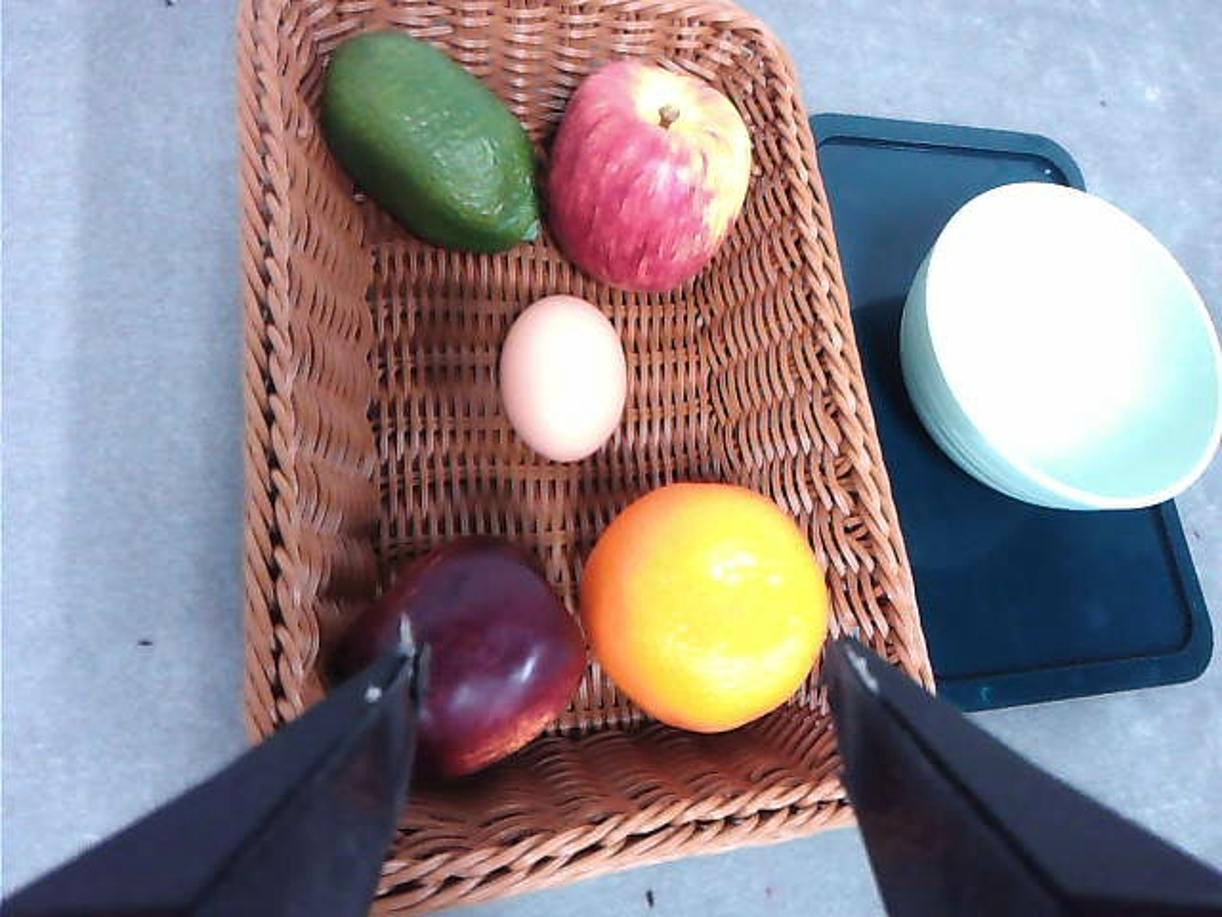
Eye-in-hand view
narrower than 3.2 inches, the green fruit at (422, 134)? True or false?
true
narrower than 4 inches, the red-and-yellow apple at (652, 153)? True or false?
true
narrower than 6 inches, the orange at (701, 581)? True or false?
true
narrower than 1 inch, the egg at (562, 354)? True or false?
false
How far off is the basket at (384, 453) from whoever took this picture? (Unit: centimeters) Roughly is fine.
30
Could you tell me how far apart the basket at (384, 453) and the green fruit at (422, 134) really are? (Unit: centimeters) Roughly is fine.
11
